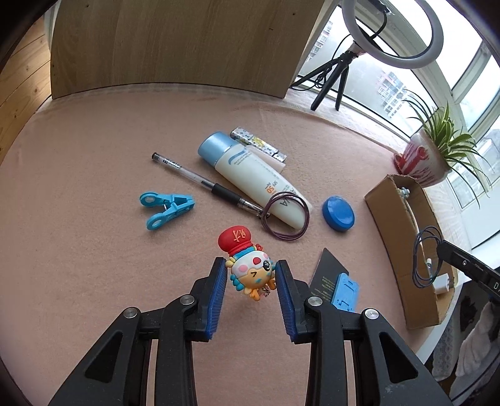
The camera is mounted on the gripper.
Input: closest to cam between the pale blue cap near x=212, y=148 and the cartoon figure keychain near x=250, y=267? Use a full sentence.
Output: Comparing the pale blue cap near x=212, y=148 with the cartoon figure keychain near x=250, y=267, the nearer to the camera is the cartoon figure keychain.
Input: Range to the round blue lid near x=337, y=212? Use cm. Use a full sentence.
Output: The round blue lid near x=337, y=212 has a depth from the camera of 23.0 cm.
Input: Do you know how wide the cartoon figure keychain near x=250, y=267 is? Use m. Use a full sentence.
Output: For the cartoon figure keychain near x=250, y=267, the width is 0.024 m.
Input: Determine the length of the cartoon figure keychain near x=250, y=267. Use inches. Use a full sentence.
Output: The overall length of the cartoon figure keychain near x=250, y=267 works out to 2.0 in.
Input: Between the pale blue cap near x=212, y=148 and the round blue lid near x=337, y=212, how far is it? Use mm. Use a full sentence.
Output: The pale blue cap near x=212, y=148 lies at a distance from the round blue lid near x=337, y=212 of about 170 mm.
